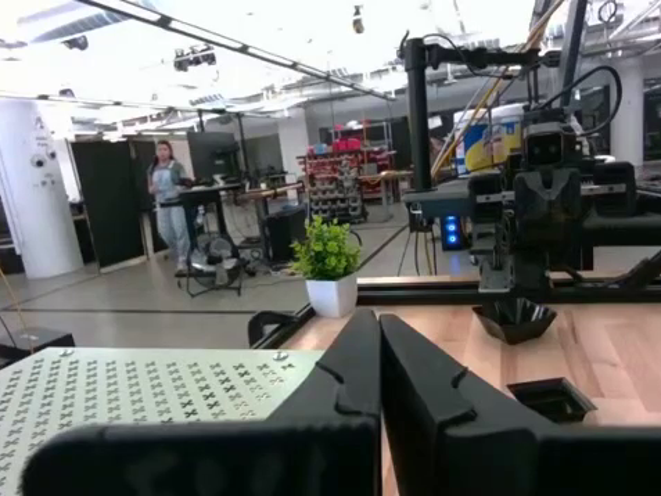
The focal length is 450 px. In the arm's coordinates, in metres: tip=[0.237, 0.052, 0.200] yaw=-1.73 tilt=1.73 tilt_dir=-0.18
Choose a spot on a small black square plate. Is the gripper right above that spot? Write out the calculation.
Small black square plate: at (552, 396)
Spot straight below the gripper: below the image
Offset right in the image ≈ 0.155 m
Offset up in the image ≈ 0.264 m
Image right, in the arm's axes = (cos(yaw), sin(yaw)) = (cos(-1.73), sin(-1.73)) = (-0.159, -0.987)
Image up, in the arm's axes = (-sin(yaw), cos(yaw)) = (0.987, -0.159)
Move = offset right × image right + offset up × image up = 0.155 × (-0.159, -0.987) + 0.264 × (0.987, -0.159) = (0.236, -0.195) m
Goal = tip + move = (0.237, 0.052) + (0.236, -0.195) = (0.473, -0.143) m
Distance to move = √(0.236² + (-0.195)²) = 0.306 m
Lined up (within 0.02 m)? 0.306 ≥ 0.02, so no
